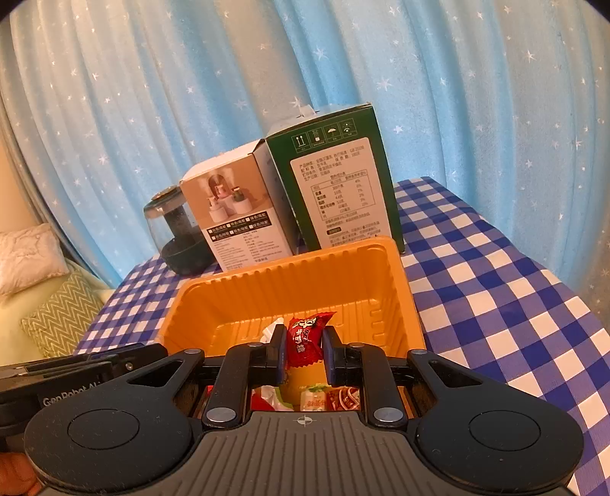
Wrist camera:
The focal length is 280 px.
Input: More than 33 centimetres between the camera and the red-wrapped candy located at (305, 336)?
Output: no
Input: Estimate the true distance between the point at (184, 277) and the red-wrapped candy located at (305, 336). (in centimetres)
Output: 47.1
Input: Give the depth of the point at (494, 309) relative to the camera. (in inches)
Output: 9.8
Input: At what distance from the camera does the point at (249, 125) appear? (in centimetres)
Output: 68.6
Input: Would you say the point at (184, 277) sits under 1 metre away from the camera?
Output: yes
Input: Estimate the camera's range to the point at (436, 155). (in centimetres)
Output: 55.2
